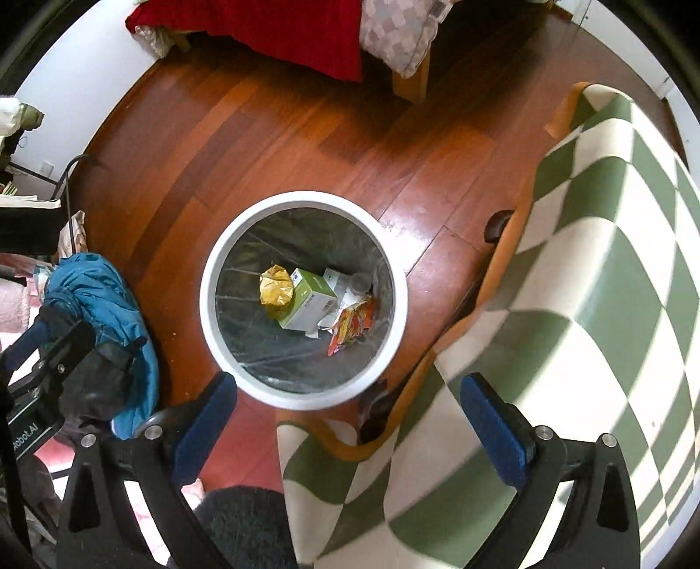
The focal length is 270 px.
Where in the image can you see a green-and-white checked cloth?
[591, 272]

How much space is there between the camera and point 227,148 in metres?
0.631

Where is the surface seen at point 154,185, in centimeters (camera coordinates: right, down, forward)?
(-64.2, -37.2, 66.6)

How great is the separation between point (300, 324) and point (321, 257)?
0.116 meters

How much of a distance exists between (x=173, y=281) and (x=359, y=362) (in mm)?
575

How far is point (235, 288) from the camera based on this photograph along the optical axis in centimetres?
34.7

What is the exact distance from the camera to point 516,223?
10.70 inches

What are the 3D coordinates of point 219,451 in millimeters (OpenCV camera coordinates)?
(-337, 399, 565)

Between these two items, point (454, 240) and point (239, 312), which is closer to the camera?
point (239, 312)

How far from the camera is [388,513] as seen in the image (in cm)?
11.6

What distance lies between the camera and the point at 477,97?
1.795ft

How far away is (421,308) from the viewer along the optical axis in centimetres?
53.1

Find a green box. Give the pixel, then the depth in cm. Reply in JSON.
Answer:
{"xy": [309, 302], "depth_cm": 41.4}

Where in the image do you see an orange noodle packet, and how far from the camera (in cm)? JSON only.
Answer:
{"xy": [352, 326], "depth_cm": 48.4}

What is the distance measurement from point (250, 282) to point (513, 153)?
678 millimetres

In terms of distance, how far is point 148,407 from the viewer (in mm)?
471

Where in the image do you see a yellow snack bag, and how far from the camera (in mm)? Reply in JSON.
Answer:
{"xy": [276, 289], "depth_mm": 382}

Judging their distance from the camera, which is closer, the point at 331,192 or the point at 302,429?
the point at 302,429

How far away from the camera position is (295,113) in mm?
611

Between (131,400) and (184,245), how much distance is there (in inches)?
16.52

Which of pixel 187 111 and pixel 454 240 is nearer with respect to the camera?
pixel 454 240
